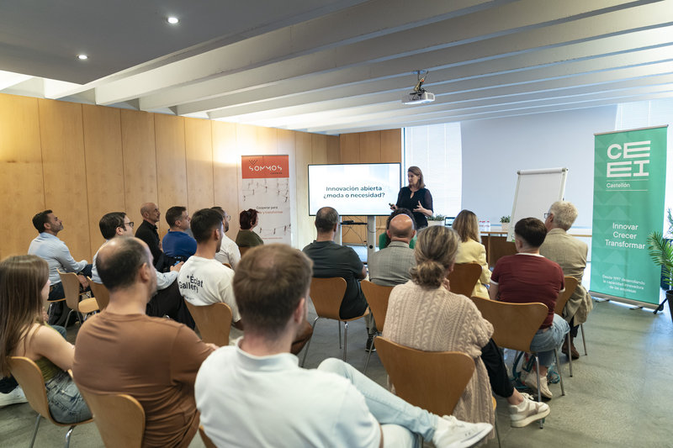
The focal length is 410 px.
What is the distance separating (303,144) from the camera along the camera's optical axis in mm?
10227

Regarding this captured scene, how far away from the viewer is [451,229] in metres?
2.12

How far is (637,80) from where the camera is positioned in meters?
5.88

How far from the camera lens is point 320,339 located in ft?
13.4

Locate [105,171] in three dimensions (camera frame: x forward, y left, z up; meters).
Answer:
(6.47, 3.66, 0.84)

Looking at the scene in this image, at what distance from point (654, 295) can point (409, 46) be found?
159 inches

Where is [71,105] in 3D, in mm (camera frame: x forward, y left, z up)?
(6074, 3940, 1766)

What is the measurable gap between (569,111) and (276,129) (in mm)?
6158

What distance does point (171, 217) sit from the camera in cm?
404

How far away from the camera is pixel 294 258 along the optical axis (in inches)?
40.5

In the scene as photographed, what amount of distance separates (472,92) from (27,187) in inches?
261

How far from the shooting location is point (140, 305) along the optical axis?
157 cm

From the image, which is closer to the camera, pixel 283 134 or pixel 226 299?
pixel 226 299

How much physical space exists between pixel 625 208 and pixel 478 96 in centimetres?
265

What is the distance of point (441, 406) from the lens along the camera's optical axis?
176 centimetres

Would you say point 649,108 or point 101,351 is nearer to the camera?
point 101,351

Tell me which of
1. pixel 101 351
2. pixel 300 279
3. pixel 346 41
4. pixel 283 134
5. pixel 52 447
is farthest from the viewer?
pixel 283 134

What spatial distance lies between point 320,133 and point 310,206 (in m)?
3.40

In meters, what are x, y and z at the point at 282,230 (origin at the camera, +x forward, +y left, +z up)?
(7.60, 1.01, -0.13)

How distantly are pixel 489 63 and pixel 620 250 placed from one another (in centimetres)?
278

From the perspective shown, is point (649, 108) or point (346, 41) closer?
point (346, 41)

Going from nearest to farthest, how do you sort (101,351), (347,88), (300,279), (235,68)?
(300,279) < (101,351) < (235,68) < (347,88)

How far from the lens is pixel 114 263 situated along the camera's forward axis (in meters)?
1.55
